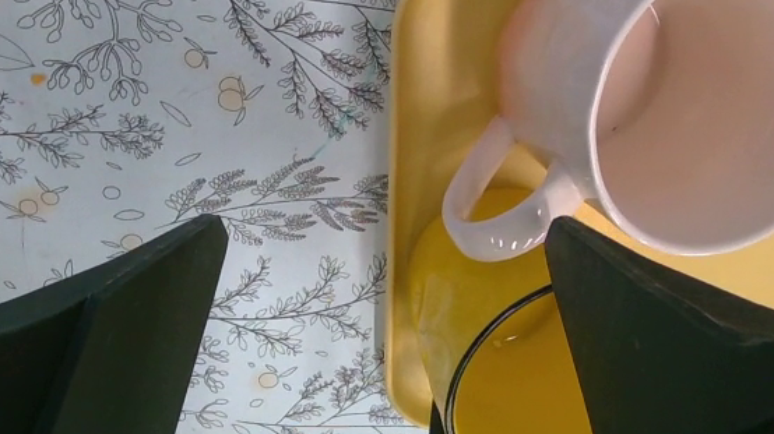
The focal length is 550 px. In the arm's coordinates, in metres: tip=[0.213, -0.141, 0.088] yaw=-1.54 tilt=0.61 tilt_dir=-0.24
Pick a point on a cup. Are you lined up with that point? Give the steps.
Cup: at (671, 76)
Spot straight below the gripper: (352, 151)
Error right in the picture ≈ 0.130 m
Error up in the picture ≈ 0.031 m
Picture right, in the arm's axes = (cos(yaw), sin(yaw)) = (cos(-1.54), sin(-1.54)) = (0.031, -1.000)
Picture up, in the arm's axes = (-sin(yaw), cos(yaw)) = (1.000, 0.031)
Move = error right × picture right + error up × picture up = 0.130 × (0.031, -1.000) + 0.031 × (1.000, 0.031) = (0.035, -0.129) m
Target = tip + move = (0.213, -0.141) + (0.035, -0.129) = (0.248, -0.270) m
Length of the move = √(0.035² + (-0.129)²) = 0.134 m
Lined up (within 0.02 m)? 0.134 ≥ 0.02, so no
